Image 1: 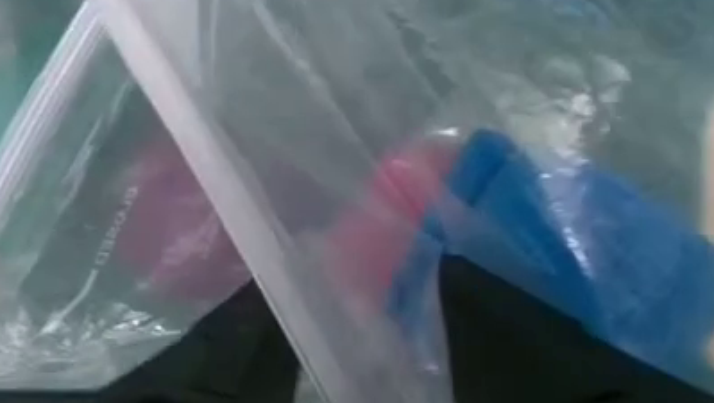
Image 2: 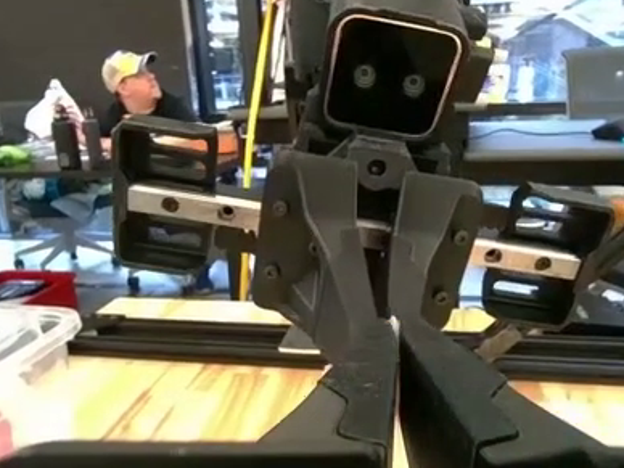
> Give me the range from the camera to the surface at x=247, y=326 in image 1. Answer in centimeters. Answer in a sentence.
It's roughly 7.5 centimeters from the lens.
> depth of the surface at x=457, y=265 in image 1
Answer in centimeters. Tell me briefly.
Roughly 10.2 centimeters from the viewpoint.
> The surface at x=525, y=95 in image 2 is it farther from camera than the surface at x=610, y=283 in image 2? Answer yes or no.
yes
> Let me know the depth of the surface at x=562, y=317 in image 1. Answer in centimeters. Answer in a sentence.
I'd say 8.2 centimeters.
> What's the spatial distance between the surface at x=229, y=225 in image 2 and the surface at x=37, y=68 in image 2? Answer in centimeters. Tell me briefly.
About 358.8 centimeters apart.
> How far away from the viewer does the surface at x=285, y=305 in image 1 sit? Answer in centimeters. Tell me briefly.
About 8.9 centimeters.
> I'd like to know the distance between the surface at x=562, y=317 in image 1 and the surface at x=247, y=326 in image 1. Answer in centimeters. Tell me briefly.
Somewhere around 4.3 centimeters.
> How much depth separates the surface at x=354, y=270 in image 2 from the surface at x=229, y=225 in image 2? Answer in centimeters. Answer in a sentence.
It's 3.9 centimeters deeper.
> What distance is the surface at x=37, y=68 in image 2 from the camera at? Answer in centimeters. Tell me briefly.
Looks like 324.0 centimeters.
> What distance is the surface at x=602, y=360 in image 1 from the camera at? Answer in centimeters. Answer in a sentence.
It's 6.9 centimeters away.
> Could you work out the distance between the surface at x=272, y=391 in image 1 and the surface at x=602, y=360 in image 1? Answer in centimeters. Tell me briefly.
Estimated: 4.1 centimeters.
